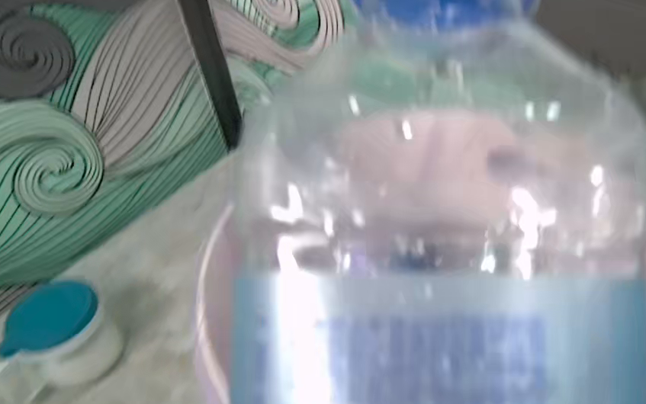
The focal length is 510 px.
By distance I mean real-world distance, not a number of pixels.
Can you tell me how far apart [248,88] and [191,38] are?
10.3 cm

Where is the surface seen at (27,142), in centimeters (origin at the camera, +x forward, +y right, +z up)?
(73.4, -35.1, 6.7)

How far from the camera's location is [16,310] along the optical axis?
0.62 m

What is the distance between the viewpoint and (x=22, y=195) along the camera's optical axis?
752 mm

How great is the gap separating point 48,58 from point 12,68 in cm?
4.0

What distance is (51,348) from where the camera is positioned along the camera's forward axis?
575 mm

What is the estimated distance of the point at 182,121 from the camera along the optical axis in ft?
2.91

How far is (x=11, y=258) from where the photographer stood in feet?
2.52

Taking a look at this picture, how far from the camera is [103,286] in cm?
73.4

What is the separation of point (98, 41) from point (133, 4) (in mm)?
67

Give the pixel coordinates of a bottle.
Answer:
(435, 400)

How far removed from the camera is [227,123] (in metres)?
0.94

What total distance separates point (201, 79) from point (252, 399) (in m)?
0.86

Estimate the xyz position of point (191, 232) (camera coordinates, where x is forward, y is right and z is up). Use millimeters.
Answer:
(779, -173, -42)

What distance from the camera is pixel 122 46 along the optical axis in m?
0.78
